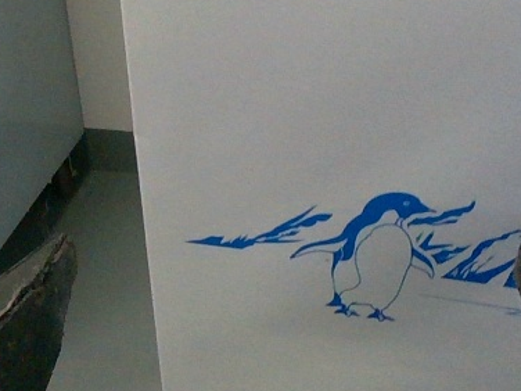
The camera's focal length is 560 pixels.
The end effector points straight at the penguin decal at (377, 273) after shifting 9.2 cm to the right and 22.7 cm down.
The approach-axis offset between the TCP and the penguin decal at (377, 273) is 23.7 cm.
